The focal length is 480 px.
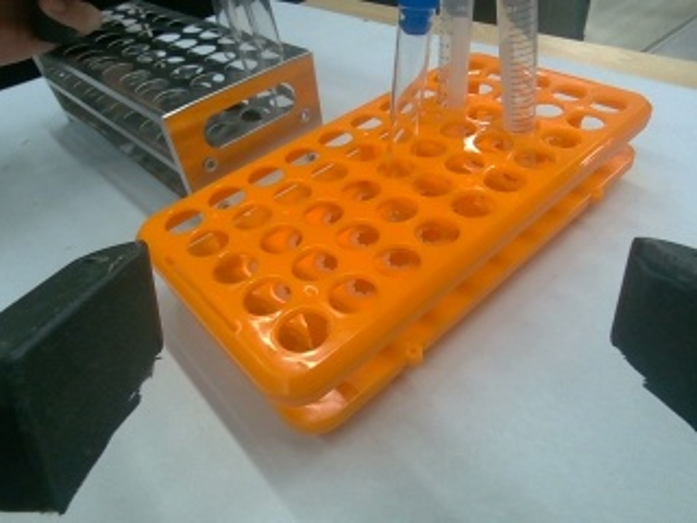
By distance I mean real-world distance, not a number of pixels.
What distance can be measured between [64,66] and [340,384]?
307 millimetres

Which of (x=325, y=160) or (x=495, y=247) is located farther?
(x=325, y=160)

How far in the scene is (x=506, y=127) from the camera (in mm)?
236

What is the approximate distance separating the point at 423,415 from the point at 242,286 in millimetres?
86

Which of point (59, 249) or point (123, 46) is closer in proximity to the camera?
point (59, 249)

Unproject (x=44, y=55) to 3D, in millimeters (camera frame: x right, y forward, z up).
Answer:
(-226, 351, 153)

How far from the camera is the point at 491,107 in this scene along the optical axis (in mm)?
258

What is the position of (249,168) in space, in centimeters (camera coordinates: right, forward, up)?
(-4.9, 23.6, 4.6)

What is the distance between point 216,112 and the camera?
0.27m

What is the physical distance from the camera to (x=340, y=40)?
1.632 ft

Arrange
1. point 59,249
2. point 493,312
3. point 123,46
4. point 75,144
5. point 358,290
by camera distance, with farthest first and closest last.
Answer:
point 75,144 → point 123,46 → point 59,249 → point 493,312 → point 358,290

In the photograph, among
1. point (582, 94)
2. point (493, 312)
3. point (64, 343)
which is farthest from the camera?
point (582, 94)

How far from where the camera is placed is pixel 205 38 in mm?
318

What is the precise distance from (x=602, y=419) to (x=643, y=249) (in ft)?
0.40

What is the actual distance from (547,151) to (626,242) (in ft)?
0.22

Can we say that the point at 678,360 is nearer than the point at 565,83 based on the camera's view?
Yes

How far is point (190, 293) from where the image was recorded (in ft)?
0.60

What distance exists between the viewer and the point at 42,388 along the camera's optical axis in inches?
2.42

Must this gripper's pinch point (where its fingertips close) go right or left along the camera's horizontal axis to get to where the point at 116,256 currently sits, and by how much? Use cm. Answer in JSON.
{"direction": "left", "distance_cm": 5.0}

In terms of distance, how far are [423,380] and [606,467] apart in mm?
71

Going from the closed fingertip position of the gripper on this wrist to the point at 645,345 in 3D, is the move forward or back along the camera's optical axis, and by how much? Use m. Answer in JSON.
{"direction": "back", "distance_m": 0.032}

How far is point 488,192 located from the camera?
202 millimetres

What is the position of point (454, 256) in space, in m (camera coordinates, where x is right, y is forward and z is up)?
(0.040, 0.179, 0.002)

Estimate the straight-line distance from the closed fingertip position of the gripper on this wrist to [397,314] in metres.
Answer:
0.06

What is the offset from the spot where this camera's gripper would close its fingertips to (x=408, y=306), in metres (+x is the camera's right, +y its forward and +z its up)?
(0.012, 0.056, -0.009)

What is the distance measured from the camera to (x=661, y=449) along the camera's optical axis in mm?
165

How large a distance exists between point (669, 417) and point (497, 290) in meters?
0.08
